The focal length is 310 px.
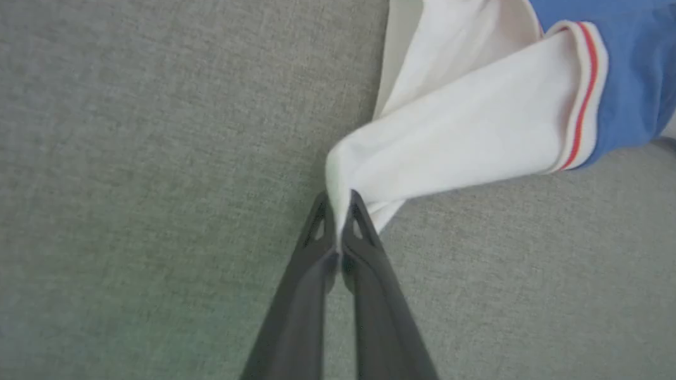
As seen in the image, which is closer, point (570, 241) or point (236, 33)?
point (236, 33)

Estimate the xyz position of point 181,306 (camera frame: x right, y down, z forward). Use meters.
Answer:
(-0.051, 0.038, 0.102)

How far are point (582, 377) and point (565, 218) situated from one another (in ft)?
0.317

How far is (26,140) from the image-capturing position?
0.272 feet

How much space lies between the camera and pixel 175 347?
10.3cm

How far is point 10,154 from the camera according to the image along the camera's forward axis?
8.2 cm

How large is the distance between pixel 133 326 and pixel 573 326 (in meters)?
0.210

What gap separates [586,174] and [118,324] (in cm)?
22.3

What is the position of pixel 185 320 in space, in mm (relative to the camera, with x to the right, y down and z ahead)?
(-51, 43, 103)

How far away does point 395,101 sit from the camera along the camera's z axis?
123 mm

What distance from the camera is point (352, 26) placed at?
12.3cm

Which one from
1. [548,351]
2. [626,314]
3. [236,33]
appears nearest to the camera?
[236,33]

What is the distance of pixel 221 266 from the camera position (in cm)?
10.5

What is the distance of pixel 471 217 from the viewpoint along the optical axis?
143 millimetres

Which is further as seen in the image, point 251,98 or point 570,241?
point 570,241

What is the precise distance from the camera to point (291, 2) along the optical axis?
0.114 metres

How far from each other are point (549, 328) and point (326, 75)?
17.0 centimetres

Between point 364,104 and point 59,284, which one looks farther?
point 364,104

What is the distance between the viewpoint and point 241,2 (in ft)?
0.353

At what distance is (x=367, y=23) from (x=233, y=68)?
58 millimetres

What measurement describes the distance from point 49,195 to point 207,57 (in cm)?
6.4

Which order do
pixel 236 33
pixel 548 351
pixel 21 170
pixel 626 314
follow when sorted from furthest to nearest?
pixel 626 314 > pixel 548 351 > pixel 236 33 > pixel 21 170

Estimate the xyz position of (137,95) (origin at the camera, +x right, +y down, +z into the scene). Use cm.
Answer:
(-6.3, -3.0, 9.4)
